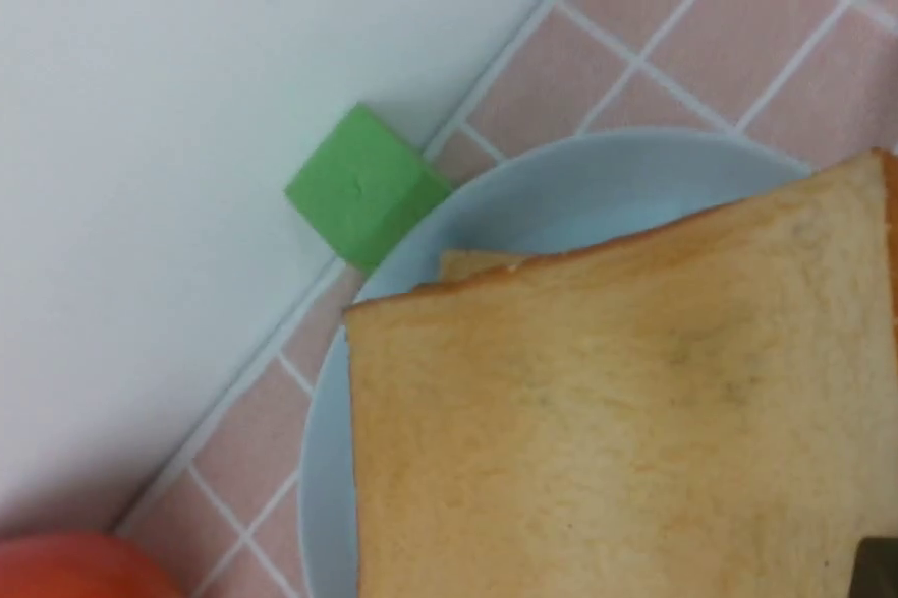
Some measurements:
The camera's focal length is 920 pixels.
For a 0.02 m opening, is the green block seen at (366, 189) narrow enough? no
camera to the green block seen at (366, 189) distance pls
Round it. 28 cm
